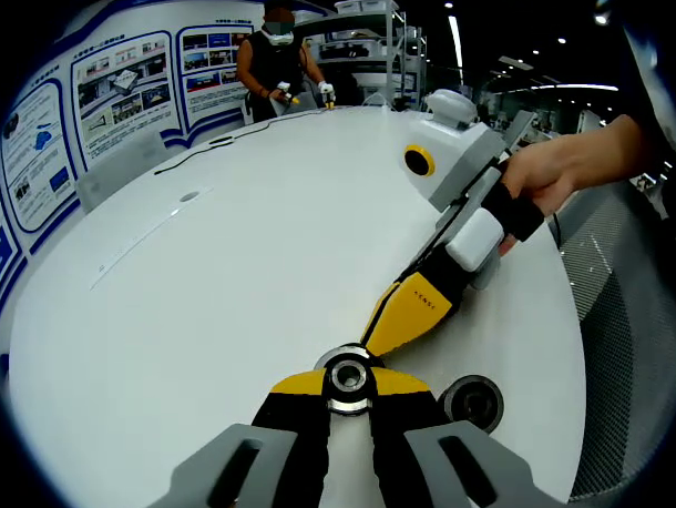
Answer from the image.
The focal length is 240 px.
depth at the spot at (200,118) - 166 cm
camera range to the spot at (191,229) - 28 cm
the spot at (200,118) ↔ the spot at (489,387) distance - 250 cm
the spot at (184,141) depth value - 164 cm
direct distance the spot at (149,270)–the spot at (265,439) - 27 cm
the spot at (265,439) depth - 5 cm
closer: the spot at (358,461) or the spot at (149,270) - the spot at (358,461)
